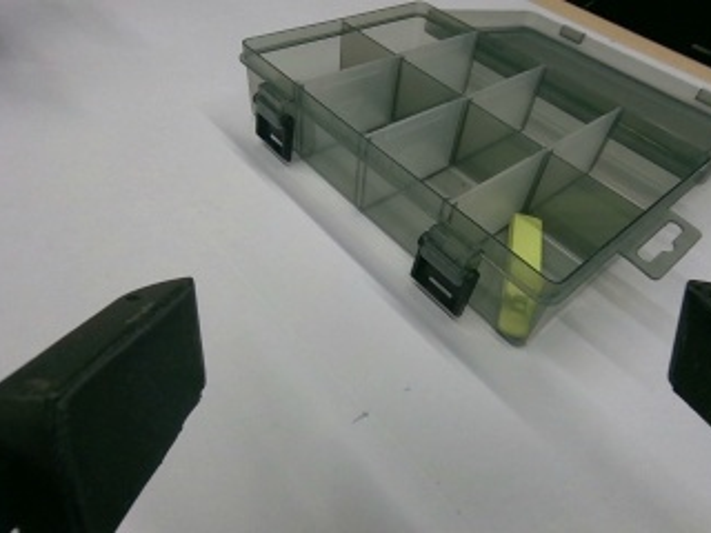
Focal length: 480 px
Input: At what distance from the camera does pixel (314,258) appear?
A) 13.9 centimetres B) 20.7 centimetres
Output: B
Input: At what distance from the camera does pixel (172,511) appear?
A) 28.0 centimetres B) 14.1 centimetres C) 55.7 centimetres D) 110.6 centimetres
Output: B
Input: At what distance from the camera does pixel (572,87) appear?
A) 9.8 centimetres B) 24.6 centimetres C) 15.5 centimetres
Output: B
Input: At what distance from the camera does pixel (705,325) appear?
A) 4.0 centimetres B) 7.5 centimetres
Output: B
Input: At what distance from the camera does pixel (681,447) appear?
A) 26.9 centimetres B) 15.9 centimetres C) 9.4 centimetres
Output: B
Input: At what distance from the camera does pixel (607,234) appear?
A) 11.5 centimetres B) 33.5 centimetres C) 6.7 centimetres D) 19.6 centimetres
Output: D
